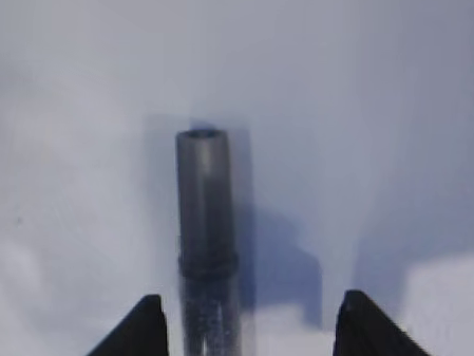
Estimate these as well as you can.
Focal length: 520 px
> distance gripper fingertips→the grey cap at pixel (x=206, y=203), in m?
0.028
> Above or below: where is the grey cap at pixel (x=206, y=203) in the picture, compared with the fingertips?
above
